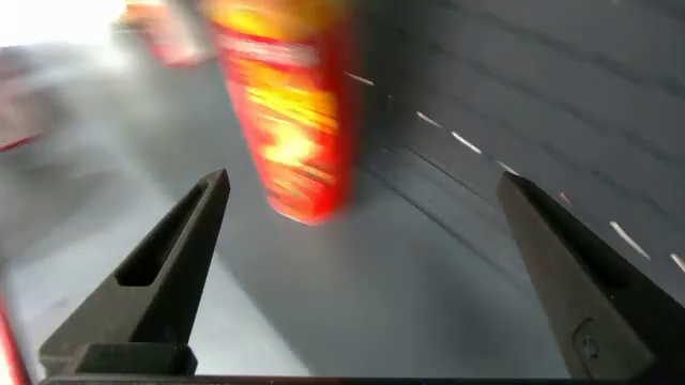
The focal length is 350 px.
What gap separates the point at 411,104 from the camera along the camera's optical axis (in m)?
0.28

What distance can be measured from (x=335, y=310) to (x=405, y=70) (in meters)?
0.19

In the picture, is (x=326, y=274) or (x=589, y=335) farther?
(x=326, y=274)

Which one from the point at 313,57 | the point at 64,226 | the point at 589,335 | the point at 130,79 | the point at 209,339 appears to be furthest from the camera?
the point at 130,79

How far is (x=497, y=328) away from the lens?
25.5cm

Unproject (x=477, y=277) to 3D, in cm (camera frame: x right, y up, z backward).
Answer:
(10.9, -6.8, -27.8)

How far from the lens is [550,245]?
0.300 feet

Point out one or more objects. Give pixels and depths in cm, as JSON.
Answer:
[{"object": "standing can", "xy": [289, 118], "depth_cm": 23.3}]

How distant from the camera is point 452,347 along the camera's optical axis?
249 mm

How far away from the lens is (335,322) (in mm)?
262

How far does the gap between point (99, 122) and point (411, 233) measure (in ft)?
1.24

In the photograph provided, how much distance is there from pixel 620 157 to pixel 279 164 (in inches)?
8.54

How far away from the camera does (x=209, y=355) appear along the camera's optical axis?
0.814 feet

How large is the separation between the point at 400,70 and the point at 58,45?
54.5cm

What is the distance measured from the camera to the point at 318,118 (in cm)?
22.7

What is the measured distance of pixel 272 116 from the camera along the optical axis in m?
0.24

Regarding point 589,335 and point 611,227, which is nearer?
point 589,335

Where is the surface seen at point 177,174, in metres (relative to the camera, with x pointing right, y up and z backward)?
(-0.165, 0.018, -0.349)
